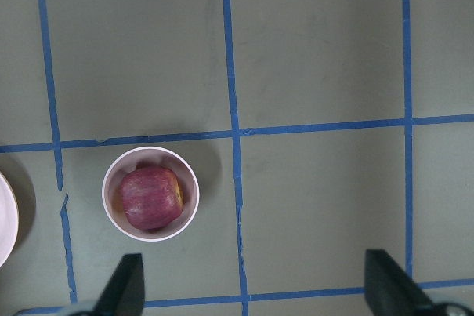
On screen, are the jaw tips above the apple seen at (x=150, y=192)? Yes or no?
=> no
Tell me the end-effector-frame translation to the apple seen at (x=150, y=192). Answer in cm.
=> 10.4 centimeters to the left, then 4.8 centimeters down, then 27.6 centimeters forward
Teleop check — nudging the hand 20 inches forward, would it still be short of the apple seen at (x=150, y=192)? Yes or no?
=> no
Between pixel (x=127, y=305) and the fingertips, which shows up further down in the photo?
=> pixel (x=127, y=305)
